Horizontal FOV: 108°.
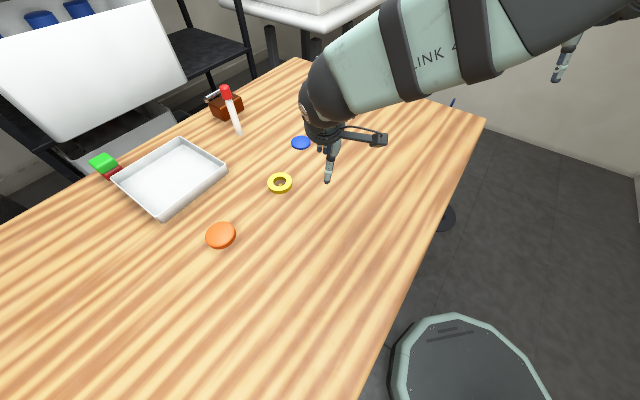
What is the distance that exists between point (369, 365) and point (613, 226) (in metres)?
2.057

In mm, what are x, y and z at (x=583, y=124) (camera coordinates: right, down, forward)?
(1891, -542, 1665)

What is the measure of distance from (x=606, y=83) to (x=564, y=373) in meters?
1.740

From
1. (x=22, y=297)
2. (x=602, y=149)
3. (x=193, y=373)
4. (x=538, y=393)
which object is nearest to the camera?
(x=193, y=373)

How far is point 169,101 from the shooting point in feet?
7.195

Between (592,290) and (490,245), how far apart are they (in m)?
0.501

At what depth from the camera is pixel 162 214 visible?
0.560 m

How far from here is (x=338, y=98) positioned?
20.9 centimetres

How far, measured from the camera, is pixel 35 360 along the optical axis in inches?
16.25

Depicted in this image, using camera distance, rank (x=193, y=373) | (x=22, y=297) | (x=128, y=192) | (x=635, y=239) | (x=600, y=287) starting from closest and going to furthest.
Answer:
(x=193, y=373) < (x=22, y=297) < (x=128, y=192) < (x=600, y=287) < (x=635, y=239)

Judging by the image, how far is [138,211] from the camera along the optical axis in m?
0.601

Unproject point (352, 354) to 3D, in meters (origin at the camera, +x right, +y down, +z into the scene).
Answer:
(0.058, 0.278, 0.417)

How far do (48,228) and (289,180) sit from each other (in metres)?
0.602

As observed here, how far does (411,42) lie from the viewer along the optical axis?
0.143 metres

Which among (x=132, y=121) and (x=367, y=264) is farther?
(x=132, y=121)

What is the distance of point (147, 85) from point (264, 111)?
2.194 ft

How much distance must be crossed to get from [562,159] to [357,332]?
2361 mm

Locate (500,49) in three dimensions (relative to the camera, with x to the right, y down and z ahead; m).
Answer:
(0.092, -0.076, 0.118)

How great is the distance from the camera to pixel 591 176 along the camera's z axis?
5.615ft

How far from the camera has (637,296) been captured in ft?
3.984

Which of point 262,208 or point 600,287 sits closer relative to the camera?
point 262,208

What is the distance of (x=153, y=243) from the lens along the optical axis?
547 millimetres

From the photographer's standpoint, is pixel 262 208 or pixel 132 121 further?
pixel 132 121
